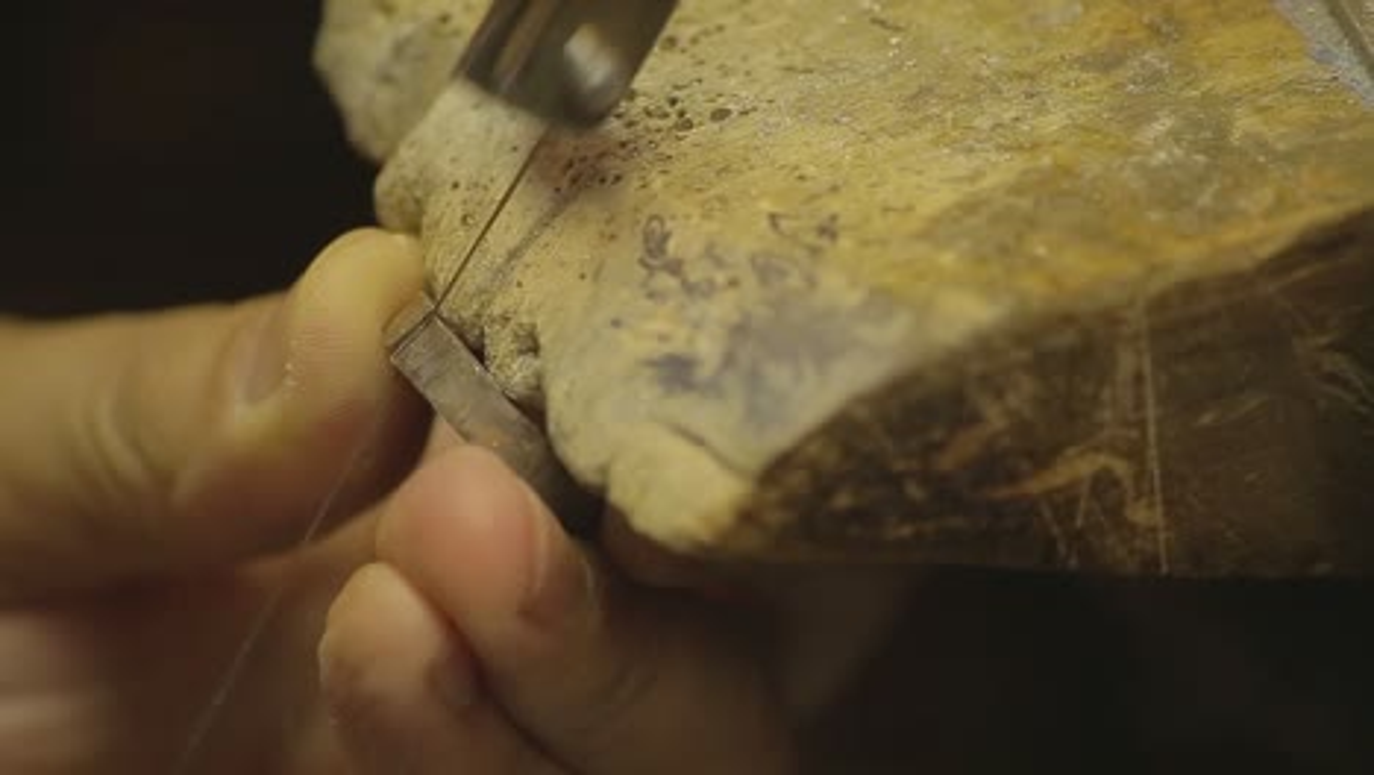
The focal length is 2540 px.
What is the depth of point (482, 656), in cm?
20.4
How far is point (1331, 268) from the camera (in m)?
0.19
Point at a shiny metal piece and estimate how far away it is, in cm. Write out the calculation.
Position in the image: (482, 409)
Opposite edges: (397, 315), (594, 529)
Apparent size = sqrt((594 - 397)^2 + (529 - 315)^2) = 291 px
Actual size ≈ 2.4 cm
Distance = focal length * actual size / apparent size = 2540 * 2.4 / 291 = 20.9 cm
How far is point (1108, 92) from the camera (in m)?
0.21
